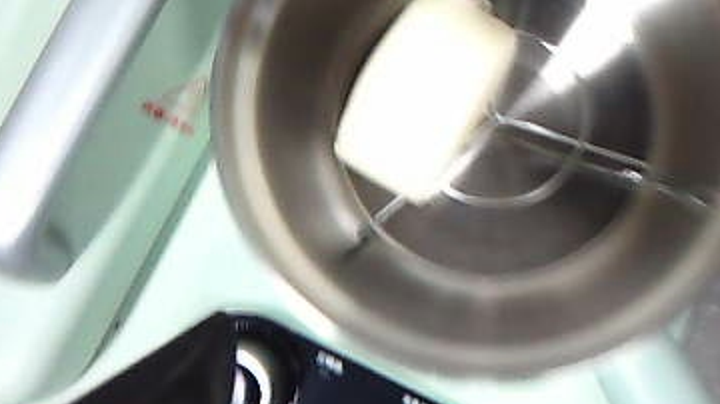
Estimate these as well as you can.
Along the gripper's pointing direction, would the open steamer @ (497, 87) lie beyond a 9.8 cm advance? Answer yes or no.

yes

